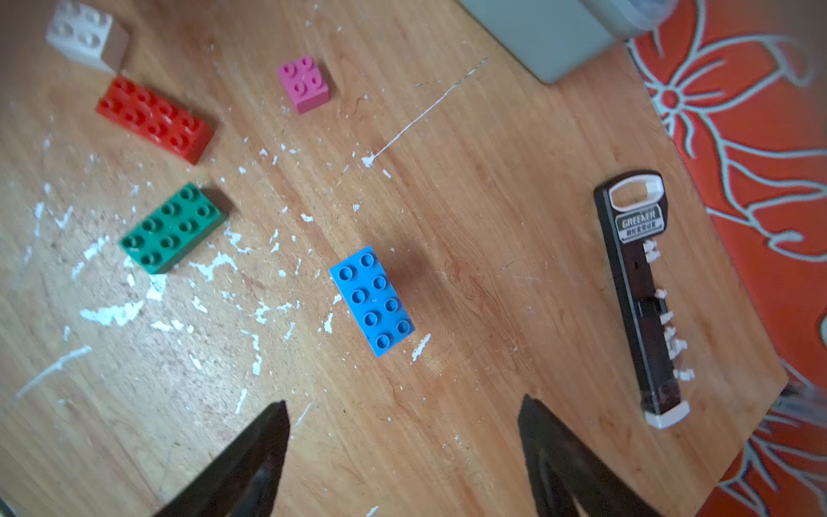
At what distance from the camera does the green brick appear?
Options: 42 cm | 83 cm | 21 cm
21 cm
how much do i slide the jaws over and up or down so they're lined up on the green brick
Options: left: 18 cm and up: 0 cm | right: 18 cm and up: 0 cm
left: 18 cm and up: 0 cm
